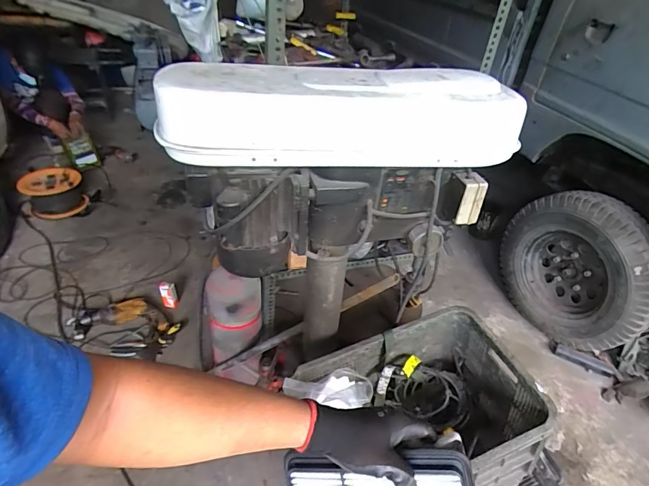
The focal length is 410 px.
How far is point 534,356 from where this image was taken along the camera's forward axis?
5.689 ft

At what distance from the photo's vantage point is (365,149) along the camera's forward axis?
2.302ft

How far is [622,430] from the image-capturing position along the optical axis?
4.805 feet

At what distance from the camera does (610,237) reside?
1458 millimetres

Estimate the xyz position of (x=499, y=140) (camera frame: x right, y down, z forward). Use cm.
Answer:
(33.7, -19.6, 74.8)

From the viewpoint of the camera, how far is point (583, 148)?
178.3 cm

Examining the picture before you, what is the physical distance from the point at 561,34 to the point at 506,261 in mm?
981

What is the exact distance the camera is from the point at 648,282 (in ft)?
4.499

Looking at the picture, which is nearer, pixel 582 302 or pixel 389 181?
pixel 389 181

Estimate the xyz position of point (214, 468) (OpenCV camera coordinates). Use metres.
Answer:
(-0.340, 0.710, 1.310)

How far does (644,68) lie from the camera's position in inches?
48.78

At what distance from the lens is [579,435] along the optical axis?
1443 mm

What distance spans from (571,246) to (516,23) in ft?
3.283

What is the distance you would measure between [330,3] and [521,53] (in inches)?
35.26

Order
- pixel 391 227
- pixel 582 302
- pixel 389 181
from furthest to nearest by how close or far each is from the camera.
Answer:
pixel 582 302 > pixel 391 227 > pixel 389 181

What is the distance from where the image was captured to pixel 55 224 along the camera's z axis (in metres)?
2.294

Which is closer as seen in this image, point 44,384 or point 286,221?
point 44,384

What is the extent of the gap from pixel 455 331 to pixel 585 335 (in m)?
0.950

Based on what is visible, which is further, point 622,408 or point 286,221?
point 622,408

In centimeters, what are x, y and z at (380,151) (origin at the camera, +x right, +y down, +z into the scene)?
(10.1, -16.2, 70.9)

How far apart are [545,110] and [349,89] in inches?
53.13

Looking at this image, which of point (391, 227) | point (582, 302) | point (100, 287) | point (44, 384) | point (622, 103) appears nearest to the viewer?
point (44, 384)

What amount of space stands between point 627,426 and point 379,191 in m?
1.487
